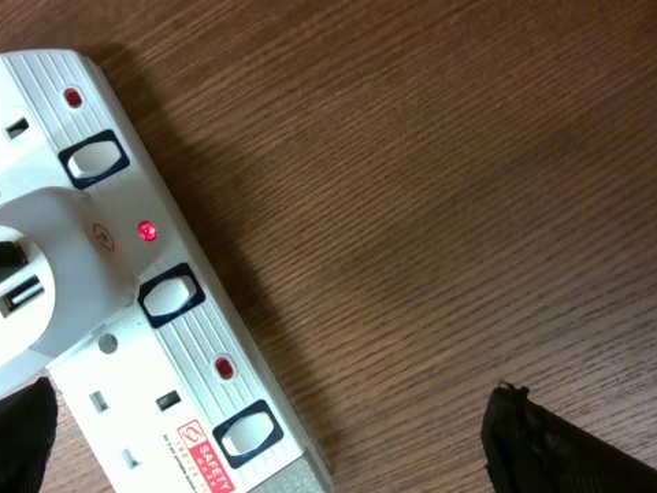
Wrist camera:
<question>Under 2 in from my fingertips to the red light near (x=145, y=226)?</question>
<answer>No</answer>
